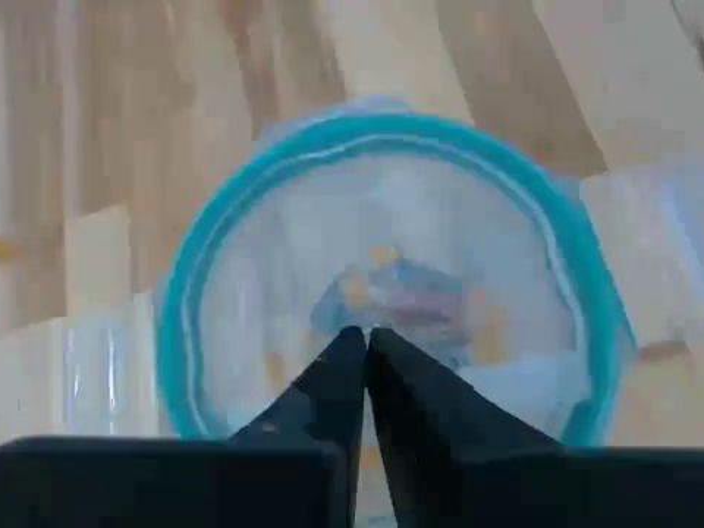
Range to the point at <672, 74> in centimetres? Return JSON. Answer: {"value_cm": 21}
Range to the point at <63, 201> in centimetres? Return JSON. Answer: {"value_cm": 27}
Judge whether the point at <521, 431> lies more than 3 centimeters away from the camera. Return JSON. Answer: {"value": true}
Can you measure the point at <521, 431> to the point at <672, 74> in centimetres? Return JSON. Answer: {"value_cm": 22}
